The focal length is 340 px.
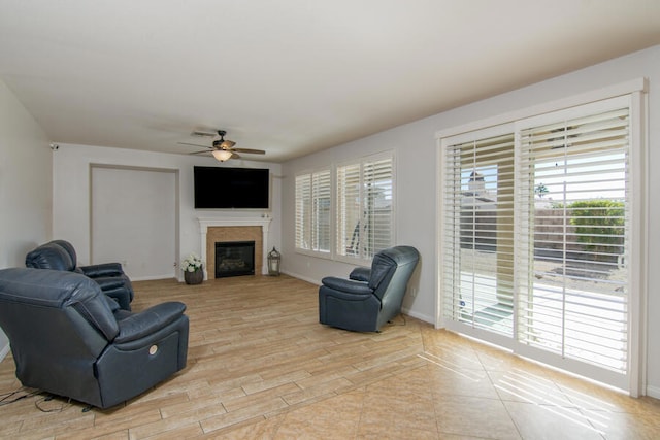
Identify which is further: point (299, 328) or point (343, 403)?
point (299, 328)

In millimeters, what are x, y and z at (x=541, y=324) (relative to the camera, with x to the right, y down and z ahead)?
(1993, 980, 3221)

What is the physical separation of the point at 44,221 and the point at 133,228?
208 cm

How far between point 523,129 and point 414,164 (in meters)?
1.52

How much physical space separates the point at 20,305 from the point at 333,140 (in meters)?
4.64

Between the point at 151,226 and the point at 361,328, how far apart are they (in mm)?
5673

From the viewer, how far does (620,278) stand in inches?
108

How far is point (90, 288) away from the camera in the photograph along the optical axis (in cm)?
225

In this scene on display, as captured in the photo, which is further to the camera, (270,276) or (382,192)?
(270,276)

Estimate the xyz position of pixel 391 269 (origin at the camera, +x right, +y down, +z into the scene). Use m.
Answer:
(0.71, 0.57, 3.94)

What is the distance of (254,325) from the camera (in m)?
4.45

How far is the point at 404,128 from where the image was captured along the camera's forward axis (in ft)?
16.0

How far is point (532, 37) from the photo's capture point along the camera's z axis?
97.5 inches

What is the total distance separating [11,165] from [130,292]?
196 cm

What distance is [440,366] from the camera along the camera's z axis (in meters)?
3.25

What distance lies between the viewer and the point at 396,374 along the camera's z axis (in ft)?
10.1

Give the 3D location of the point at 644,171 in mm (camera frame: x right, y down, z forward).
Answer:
(2414, -373, 2633)

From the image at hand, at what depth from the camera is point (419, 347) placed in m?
3.69

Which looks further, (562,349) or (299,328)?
(299,328)

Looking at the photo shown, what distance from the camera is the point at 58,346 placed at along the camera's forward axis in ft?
7.77

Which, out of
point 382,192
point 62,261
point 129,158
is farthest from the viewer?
point 129,158

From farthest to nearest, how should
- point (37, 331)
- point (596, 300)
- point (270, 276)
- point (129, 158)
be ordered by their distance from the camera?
point (270, 276)
point (129, 158)
point (596, 300)
point (37, 331)

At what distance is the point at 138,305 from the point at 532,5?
603cm
